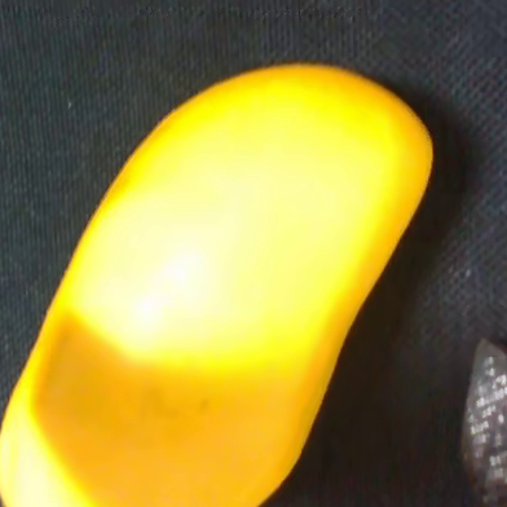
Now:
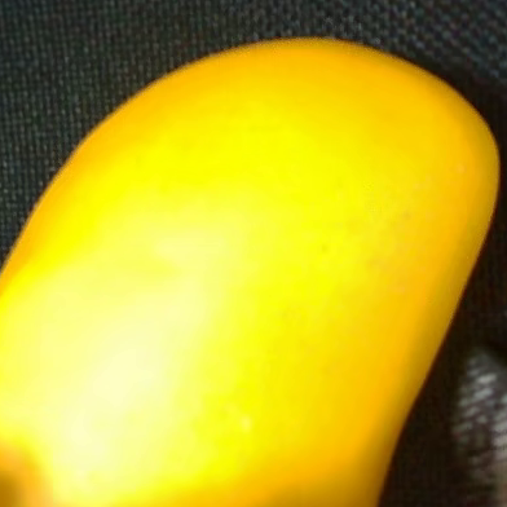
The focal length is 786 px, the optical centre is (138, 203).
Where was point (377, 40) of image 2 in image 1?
[344, 59]
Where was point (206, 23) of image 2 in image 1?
[228, 47]
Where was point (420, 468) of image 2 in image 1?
[376, 357]
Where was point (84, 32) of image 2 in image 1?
[141, 53]
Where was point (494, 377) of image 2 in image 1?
on the gripper
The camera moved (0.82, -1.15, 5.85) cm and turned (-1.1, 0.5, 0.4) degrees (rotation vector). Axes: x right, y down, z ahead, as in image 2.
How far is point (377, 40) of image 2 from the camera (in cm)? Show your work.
Same point in image 1: (344, 59)
Lens distortion: small
With the camera's turn undone = (344, 59) rotated by (1.1, -0.5, -0.4) degrees = (336, 42)
Shift in x = 336 - 377 = -41 px
Pixels from centre = 336 - 138 = 198 px
Depth = (focal length × move right - pixels from centre × move ahead) / shift = (786 × 0.82 - 198 × 5.85) / (-41) = (644.52 - 1158.3) / (-41) = -513.78 / (-41) = 12.5 cm
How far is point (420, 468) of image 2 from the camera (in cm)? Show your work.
Same point in image 1: (376, 357)
Lens distortion: small
With the camera's turn undone = (376, 357) rotated by (1.1, -0.5, -0.4) degrees = (369, 339)
Shift in y = 339 - 468 = -129 px
Pixels from centre = 339 - 203 = 136 px
Depth = (focal length × move down - pixels from centre × move ahead) / shift = (786 × (-1.15) - 136 × 5.85) / (-129) = (-903.9 - 795.6) / (-129) = -1699.5 / (-129) = 13.2 cm
